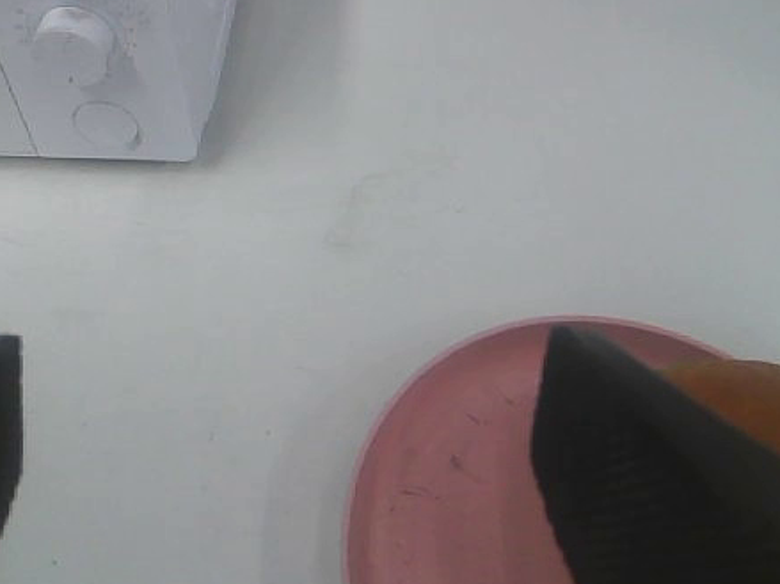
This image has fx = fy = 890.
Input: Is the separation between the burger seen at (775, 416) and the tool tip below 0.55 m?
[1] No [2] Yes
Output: 2
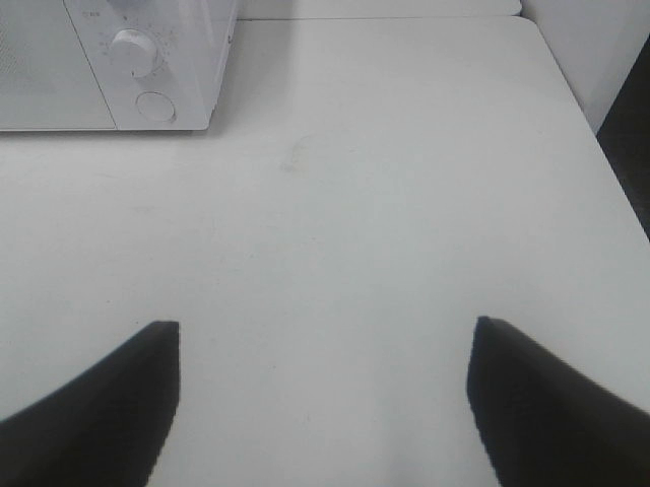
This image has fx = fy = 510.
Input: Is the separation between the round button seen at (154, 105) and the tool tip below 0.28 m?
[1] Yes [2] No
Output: 2
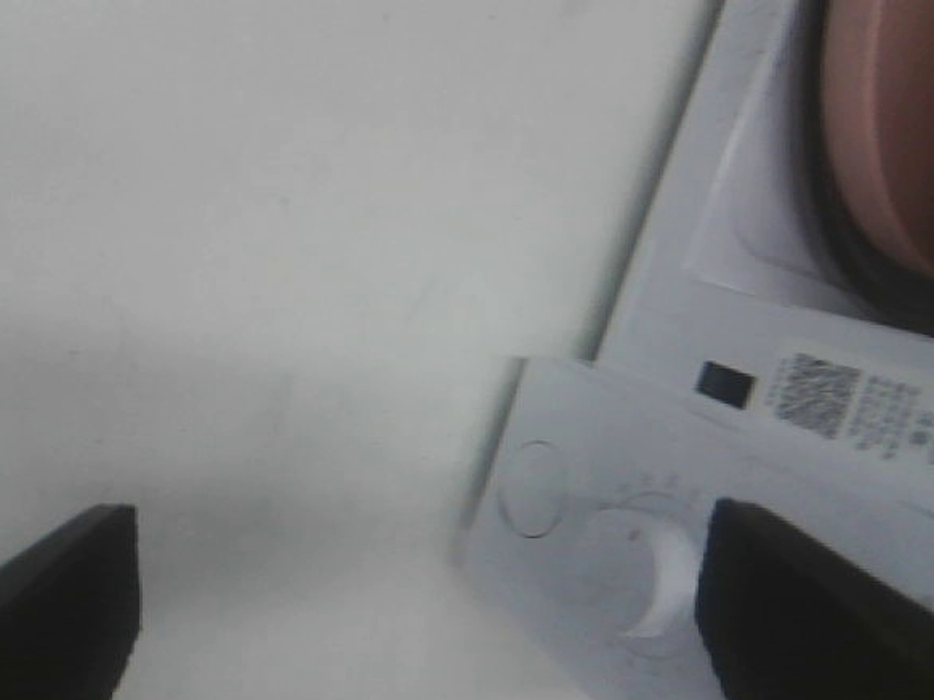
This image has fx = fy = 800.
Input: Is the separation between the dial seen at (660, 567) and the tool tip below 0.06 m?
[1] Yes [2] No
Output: 2
